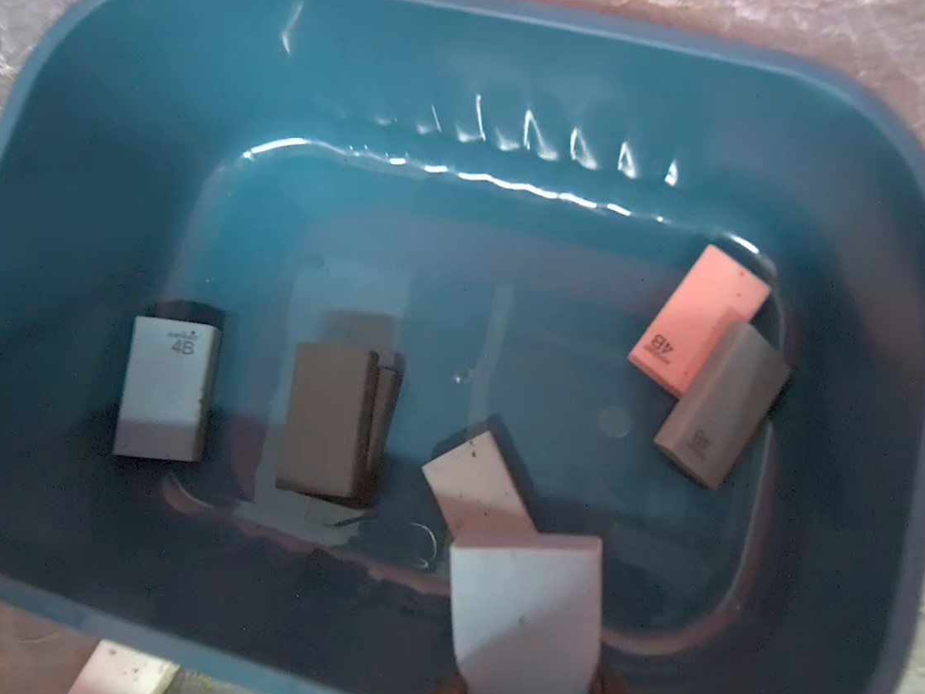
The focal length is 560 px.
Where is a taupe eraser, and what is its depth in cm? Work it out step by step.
Pixel: (722, 406)
Endpoints: (682, 469), (768, 342)
Apparent size = √((768 − 682)² + (469 − 342)²) = 153 px
Physical size ≈ 4.6 cm
Distance from the camera = focal length × physical size / apparent size = 560 × 4.6 / 153 = 16.8 cm
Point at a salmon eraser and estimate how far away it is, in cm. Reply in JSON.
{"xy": [695, 317], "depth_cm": 18.2}
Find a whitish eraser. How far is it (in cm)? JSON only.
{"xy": [480, 480], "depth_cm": 17.9}
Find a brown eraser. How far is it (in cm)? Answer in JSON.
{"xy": [323, 423], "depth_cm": 17.5}
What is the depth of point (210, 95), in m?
0.186
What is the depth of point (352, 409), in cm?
17.5
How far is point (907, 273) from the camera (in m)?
0.136
